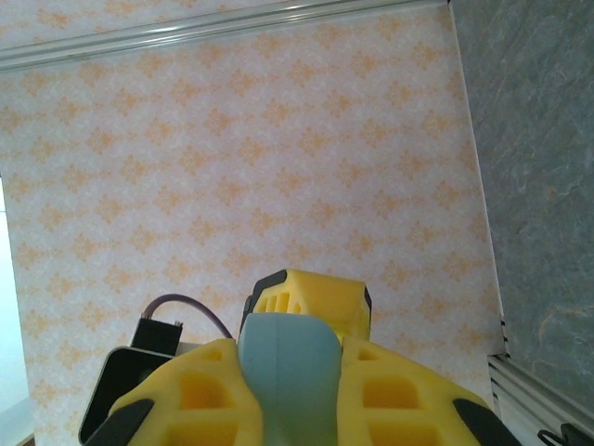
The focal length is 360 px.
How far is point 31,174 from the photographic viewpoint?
2.458 ft

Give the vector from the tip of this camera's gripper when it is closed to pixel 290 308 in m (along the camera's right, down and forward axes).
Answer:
(-0.005, 0.000, 0.049)

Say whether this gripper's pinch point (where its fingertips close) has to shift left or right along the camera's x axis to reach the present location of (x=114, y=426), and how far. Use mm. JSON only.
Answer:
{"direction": "left", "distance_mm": 29}

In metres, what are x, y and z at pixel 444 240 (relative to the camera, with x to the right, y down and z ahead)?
(0.284, 0.040, 0.716)

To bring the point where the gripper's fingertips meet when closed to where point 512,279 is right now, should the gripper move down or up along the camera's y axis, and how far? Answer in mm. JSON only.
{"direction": "down", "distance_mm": 59}

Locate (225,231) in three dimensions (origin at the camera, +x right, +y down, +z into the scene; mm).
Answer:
(-152, 24, 730)

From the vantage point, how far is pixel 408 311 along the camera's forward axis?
2.347 feet

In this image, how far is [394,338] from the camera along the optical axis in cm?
71.5

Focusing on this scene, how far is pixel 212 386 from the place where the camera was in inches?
2.69

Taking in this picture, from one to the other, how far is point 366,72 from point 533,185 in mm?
395

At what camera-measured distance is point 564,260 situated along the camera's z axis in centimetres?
44.3

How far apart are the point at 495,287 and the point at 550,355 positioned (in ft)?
0.72

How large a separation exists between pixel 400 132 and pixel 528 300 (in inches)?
14.86

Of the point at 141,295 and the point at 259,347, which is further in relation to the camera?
the point at 141,295

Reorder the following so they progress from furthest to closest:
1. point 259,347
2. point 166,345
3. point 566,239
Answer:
point 566,239 → point 166,345 → point 259,347

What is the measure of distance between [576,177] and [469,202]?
1.031 ft

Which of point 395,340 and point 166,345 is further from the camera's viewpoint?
point 395,340

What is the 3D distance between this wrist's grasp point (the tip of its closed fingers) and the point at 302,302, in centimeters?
4.4

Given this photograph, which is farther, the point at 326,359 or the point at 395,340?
the point at 395,340

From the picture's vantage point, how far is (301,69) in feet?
2.41

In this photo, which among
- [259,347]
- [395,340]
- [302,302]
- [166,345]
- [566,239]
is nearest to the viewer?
[259,347]

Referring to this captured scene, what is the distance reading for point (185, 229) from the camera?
733 mm

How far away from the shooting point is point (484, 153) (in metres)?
0.60

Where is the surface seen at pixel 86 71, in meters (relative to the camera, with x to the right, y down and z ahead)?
(-0.445, -0.309, 0.747)

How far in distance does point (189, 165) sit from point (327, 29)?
1.292 ft

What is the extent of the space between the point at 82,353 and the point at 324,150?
0.65 metres

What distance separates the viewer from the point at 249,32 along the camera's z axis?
2.406 feet
